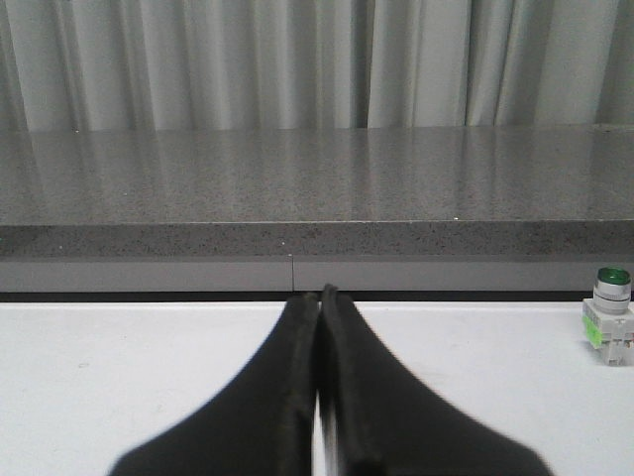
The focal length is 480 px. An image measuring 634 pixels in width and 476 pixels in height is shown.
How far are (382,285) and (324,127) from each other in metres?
0.688

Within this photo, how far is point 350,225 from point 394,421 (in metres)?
0.447

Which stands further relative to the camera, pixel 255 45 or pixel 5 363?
pixel 255 45

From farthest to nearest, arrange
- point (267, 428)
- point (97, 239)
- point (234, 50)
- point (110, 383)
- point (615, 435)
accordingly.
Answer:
point (234, 50) → point (97, 239) → point (110, 383) → point (615, 435) → point (267, 428)

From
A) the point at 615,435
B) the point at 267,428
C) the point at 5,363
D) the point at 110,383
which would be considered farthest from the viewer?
the point at 5,363

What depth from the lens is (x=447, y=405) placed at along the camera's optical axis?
0.072 meters

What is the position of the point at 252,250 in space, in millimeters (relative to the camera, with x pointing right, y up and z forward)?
(-72, -38, 529)

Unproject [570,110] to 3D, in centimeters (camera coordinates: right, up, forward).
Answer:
(58.6, 24.5, 113.8)

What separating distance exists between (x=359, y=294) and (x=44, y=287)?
0.361 m

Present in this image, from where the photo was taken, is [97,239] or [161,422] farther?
[97,239]

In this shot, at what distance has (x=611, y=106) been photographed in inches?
45.18

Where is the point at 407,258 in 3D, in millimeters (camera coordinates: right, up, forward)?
(97, -46, 525)

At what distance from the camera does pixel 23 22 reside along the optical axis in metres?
1.065

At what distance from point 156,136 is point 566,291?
876 mm

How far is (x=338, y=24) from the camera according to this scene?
107.2cm

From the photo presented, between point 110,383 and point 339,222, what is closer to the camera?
point 110,383

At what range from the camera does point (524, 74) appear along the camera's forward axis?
1102 mm

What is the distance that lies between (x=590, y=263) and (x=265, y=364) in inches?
20.69

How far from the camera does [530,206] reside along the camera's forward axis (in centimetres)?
54.3

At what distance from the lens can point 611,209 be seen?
0.522 meters

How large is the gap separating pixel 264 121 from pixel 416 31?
404mm

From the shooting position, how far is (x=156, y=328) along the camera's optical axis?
505mm

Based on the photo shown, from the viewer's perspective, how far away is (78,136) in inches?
43.69
